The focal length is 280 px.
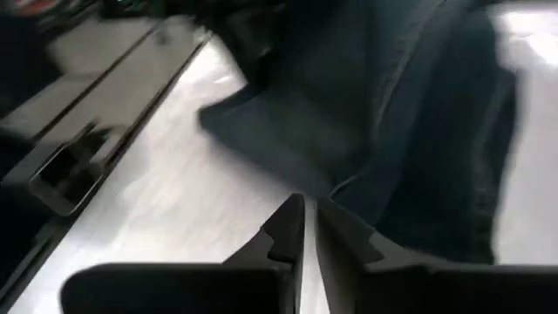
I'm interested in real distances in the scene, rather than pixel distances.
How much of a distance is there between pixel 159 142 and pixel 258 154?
131 mm

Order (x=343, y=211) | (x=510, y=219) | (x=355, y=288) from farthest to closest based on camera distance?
(x=510, y=219) → (x=343, y=211) → (x=355, y=288)

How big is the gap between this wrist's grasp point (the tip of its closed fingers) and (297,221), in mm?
30

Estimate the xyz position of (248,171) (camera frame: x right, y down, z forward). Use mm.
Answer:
(-29, 12, 267)

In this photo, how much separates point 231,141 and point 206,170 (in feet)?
0.130

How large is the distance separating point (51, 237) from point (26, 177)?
6.3cm

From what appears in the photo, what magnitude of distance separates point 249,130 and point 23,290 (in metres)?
0.210

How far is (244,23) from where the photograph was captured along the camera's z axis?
22.6 cm

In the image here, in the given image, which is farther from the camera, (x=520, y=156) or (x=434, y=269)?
(x=520, y=156)

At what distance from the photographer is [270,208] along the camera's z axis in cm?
23.4

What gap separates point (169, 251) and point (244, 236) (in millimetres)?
59

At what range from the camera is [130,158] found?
29.8 centimetres

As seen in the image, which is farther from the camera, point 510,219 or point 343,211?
point 510,219

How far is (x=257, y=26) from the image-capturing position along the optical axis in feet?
0.732

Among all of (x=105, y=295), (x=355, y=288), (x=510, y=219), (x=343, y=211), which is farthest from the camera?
(x=510, y=219)

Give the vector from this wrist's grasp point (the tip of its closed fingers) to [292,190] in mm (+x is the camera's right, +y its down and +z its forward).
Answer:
(0, 9, 135)

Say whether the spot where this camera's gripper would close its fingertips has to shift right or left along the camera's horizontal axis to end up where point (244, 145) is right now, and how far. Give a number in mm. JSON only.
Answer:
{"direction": "left", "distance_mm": 42}

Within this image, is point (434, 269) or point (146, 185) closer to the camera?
point (434, 269)

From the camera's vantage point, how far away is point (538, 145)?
9.86 inches

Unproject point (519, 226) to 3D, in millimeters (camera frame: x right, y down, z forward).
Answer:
(171, 49, 200)

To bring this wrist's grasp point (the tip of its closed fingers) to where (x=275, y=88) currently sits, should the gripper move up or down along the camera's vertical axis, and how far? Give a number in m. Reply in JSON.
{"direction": "up", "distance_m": 0.077}

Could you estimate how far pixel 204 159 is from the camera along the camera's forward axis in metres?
0.287

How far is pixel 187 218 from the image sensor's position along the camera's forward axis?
23.8cm

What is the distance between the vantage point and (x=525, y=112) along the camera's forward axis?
0.923 feet

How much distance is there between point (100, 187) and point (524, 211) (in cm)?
36.2

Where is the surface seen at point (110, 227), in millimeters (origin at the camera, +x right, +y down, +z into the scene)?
(-145, 59, 240)

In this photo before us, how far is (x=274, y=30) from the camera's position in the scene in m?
0.223
